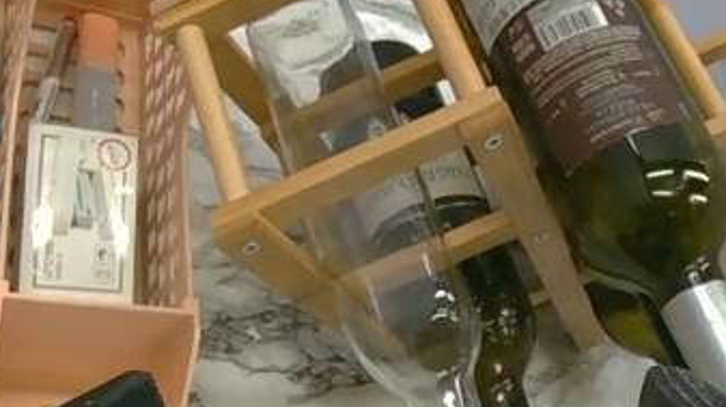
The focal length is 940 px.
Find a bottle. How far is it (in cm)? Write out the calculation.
Position in the image: (591, 82)
Edge pixels: (548, 199), (700, 123)
Size in pixels = √((700 − 548)² + (199 − 123)²) = 170 px
Physical size ≈ 7.0 cm
Depth = focal length × physical size / size in pixels = 940 × 7.0 / 170 = 38.7 cm
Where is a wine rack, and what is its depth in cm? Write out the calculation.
Position in the image: (278, 255)
Edge pixels: (219, 240), (507, 110)
Size in pixels = √((507 − 219)² + (240 − 110)²) = 316 px
Physical size ≈ 12.2 cm
Depth = focal length × physical size / size in pixels = 940 × 12.2 / 316 = 36.3 cm
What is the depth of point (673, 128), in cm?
37.7
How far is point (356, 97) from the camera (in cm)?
44.1
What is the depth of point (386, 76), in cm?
49.7
